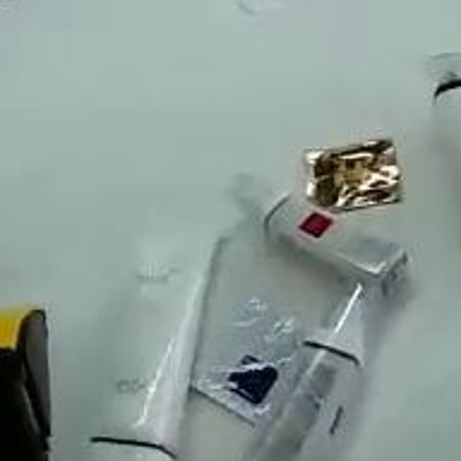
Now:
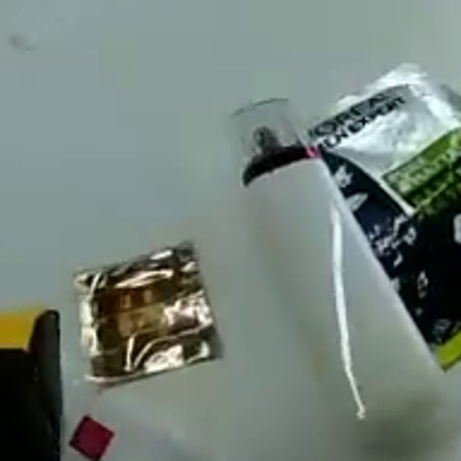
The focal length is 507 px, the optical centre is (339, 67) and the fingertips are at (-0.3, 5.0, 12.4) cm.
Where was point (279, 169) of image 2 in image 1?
[460, 88]
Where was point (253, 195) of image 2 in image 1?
[440, 104]
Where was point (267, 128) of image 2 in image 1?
[449, 70]
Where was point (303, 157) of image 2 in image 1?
out of view
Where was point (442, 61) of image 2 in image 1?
out of view
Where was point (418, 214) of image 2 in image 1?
out of view
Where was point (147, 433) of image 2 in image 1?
[350, 228]
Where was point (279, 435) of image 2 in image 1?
[433, 249]
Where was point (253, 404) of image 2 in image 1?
[418, 231]
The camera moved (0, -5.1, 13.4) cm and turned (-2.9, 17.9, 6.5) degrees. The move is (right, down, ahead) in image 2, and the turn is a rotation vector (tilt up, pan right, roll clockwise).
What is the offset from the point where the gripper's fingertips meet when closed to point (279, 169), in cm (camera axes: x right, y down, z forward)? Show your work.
In image 1: (460, 88)
Lens distortion: small
With the camera's turn undone = (460, 88) rotated by (2.9, -17.9, -6.5) degrees = (300, 57)
Parallax in y = 57 − 169 = -112 px
Pixels from centre = 57 − 67 = -10 px
Depth = (focal length × move down − pixels from centre × move ahead) / parallax = (507 × (-5.1) − (-10) × 13.4) / (-112) = (-2585.7 − (-134)) / (-112) = -2451.7 / (-112) = 21.9 cm
Right of the camera = (x − centre x) × depth / focal length = (279 − 339) × 21.9 / 507 = -2.6 cm
Down from the camera = (y − centre y) × depth / focal length = (169 − 67) × 21.9 / 507 = 4.4 cm
From the fingertips = (right, down, depth) − fingertips = (-2.6, 4.4, 21.9) − (-0.3, 5.0, 12.4) = (-2.3, -0.6, 9.5) cm
Is that point where the fingertips would close? no
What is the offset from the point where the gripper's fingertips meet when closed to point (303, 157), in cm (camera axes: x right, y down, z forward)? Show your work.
In image 1: out of view, so can't triangulate
Depth by eye ≈ 22.1 cm
Right of the camera = (x − centre x) × depth / focal length = (303 − 339) × 22.1 / 507 = -1.6 cm
Down from the camera = (y − centre y) × depth / focal length = (157 − 67) × 22.1 / 507 = 3.9 cm
From the fingertips = (right, down, depth) − fingertips = (-1.6, 3.9, 22.1) − (-0.3, 5.0, 12.4) = (-1.3, -1.1, 9.7) cm
Is that point where the fingertips would close? no
